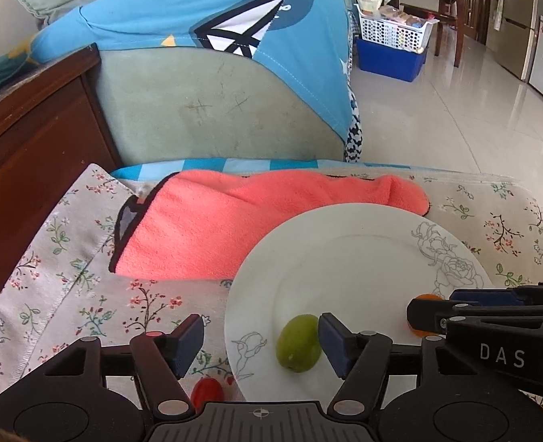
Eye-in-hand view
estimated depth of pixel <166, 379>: 2.7 in
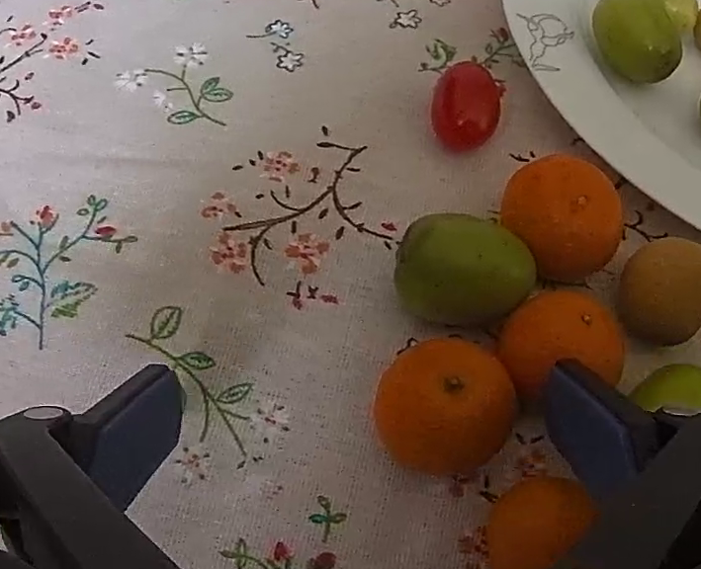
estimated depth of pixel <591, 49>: 9.1 in
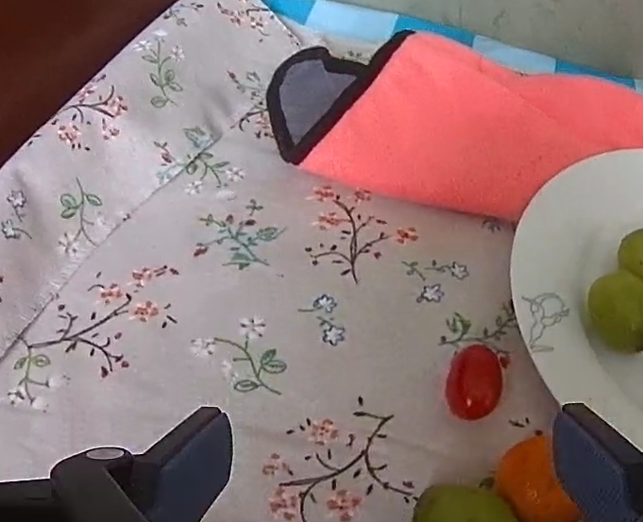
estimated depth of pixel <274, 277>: 11.8 in
